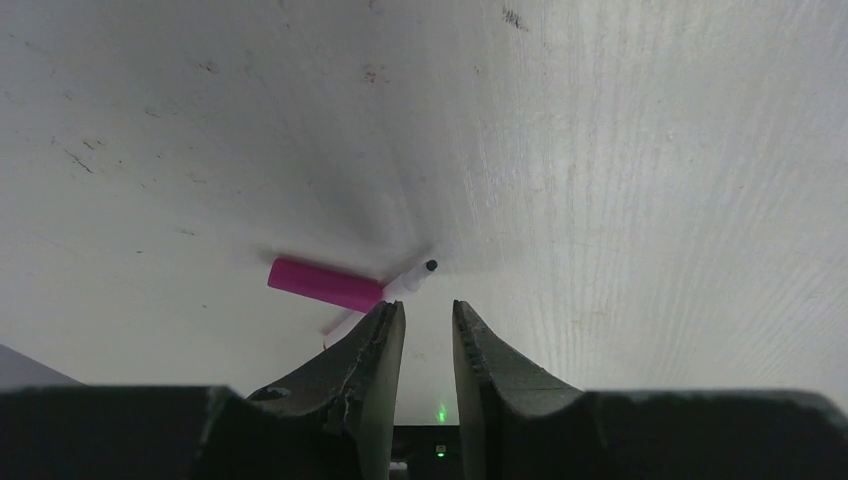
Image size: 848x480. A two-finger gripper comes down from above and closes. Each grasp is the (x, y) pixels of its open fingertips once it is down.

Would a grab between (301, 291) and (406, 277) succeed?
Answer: No

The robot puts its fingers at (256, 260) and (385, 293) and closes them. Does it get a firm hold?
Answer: Yes

